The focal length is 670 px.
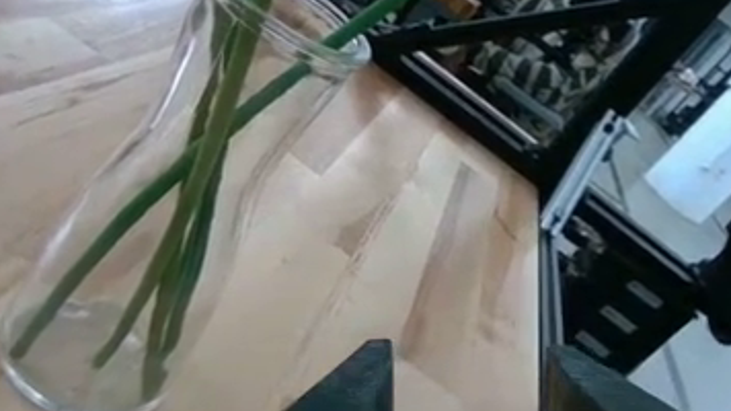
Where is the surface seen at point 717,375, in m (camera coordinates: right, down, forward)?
(1.732, 0.828, 3.074)

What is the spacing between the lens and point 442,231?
0.49 metres

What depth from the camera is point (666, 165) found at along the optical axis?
4243 millimetres

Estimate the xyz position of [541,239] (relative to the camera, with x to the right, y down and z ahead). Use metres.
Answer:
(0.162, 0.031, 0.601)

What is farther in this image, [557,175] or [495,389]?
[557,175]

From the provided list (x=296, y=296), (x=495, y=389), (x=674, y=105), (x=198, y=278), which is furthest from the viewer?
(x=674, y=105)

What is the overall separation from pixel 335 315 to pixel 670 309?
1.761ft

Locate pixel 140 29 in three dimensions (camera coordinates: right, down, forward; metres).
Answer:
(-0.147, -0.115, 0.463)

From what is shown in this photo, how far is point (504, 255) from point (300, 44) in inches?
15.27

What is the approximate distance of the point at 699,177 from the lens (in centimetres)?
417.4

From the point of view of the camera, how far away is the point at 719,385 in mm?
2992

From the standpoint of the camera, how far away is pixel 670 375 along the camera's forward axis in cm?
276.0

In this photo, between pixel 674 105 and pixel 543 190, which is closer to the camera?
pixel 543 190

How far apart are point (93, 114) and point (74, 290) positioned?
0.577 ft

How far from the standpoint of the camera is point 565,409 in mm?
91

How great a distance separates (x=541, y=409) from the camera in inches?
14.61

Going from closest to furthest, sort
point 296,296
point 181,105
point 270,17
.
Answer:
point 270,17
point 181,105
point 296,296

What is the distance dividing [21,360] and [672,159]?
4.54 meters

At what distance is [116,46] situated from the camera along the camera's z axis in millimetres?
423

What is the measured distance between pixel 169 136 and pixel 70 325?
7.2cm

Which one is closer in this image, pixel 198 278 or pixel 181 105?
pixel 181 105

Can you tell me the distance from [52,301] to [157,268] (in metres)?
0.03

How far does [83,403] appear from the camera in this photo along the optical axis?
0.700ft
